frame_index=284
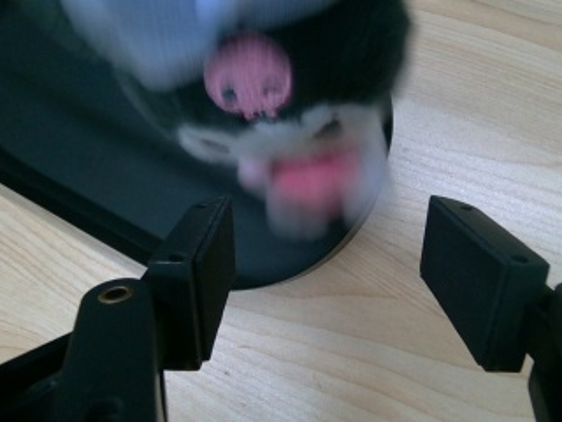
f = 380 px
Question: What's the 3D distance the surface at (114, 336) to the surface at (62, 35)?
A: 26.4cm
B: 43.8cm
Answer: A

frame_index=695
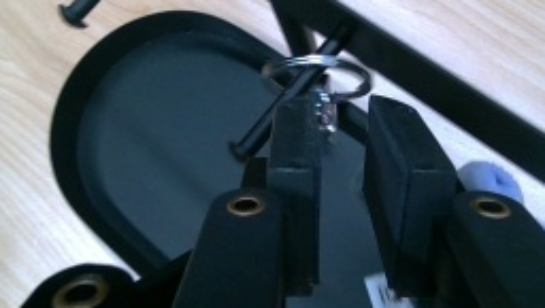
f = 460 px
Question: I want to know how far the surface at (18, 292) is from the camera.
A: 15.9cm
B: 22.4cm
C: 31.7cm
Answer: C

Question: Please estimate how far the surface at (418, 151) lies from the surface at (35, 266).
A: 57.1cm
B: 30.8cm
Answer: B

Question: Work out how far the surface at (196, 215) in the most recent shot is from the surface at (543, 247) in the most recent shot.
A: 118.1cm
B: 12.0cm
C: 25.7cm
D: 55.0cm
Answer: C

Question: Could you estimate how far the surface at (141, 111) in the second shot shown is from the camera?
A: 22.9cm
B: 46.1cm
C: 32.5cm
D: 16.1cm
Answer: C

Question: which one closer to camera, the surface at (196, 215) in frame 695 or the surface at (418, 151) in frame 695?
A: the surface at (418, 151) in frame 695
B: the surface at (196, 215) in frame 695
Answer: A

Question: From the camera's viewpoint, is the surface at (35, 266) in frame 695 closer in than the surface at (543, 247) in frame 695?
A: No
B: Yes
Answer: A

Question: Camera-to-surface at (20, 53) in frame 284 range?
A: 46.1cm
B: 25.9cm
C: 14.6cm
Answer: B

